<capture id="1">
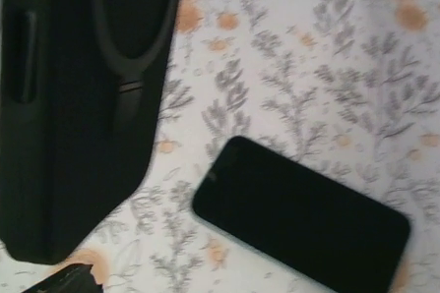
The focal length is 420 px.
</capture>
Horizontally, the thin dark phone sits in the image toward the right.
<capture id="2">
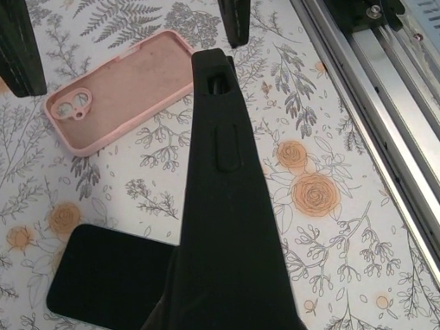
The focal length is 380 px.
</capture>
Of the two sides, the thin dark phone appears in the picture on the left.
